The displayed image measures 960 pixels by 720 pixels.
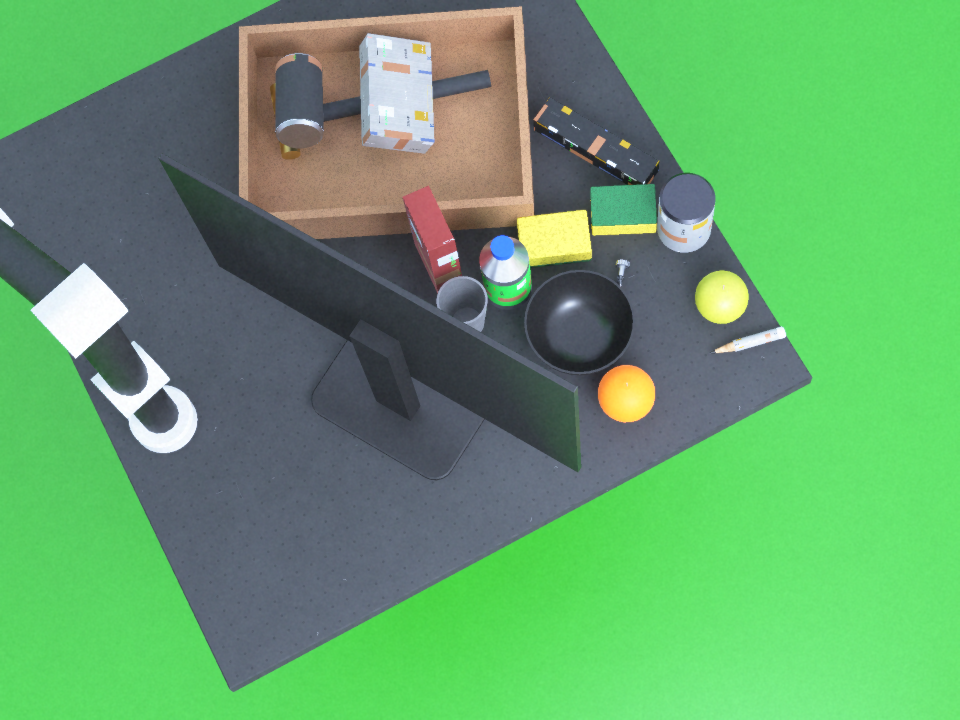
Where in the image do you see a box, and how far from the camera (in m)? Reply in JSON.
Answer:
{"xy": [595, 144], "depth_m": 2.470}

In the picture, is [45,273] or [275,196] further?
[275,196]

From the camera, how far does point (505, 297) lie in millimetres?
2394

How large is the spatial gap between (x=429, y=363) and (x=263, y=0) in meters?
1.528

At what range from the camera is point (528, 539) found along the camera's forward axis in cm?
309.9

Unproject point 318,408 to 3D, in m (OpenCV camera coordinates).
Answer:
(-0.217, 0.065, 2.403)

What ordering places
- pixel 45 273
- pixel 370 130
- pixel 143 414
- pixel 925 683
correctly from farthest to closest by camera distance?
pixel 925 683 > pixel 370 130 > pixel 143 414 > pixel 45 273

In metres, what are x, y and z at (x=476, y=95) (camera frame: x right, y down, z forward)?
(-0.005, -0.377, 2.542)

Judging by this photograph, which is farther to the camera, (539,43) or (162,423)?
(539,43)

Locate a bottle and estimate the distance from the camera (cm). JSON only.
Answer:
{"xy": [506, 272], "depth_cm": 233.0}

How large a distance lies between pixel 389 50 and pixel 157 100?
13.81 inches

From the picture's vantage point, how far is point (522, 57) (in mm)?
2476

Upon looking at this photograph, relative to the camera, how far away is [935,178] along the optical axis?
3.260 metres

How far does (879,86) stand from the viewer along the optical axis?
332.5 cm

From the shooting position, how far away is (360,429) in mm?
2390

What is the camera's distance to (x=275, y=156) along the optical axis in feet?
8.309

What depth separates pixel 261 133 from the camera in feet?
8.351

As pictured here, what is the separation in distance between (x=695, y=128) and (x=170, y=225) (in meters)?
1.189

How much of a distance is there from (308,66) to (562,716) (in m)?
1.192
